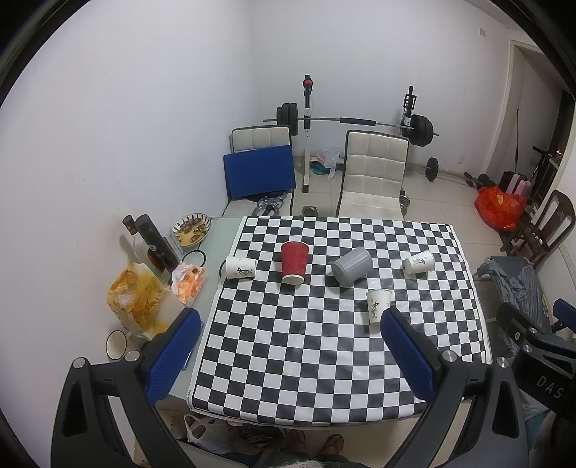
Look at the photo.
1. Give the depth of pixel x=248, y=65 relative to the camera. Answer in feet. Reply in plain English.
Around 4.8 ft.
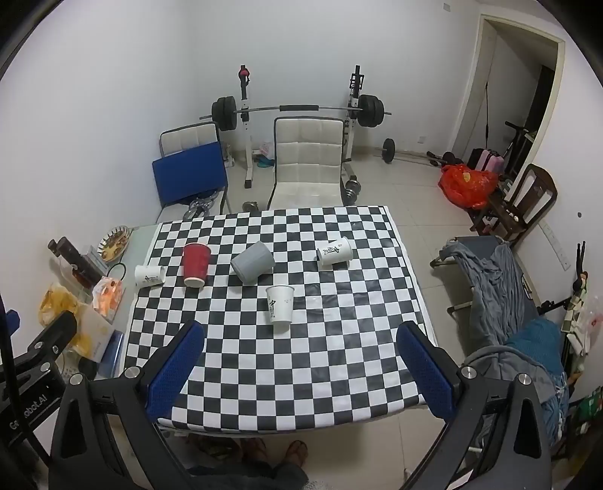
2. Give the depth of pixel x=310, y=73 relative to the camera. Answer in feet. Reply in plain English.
Around 5.7 ft.
